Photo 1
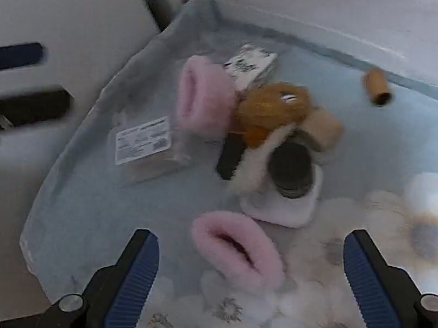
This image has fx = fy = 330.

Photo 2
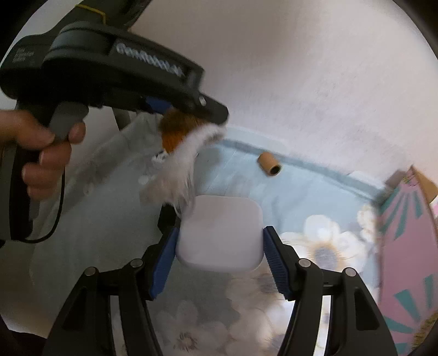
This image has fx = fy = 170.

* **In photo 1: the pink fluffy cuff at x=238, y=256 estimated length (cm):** 8.2
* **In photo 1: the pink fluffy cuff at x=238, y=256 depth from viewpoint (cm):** 24.5
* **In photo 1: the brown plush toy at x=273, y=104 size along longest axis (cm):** 8.0
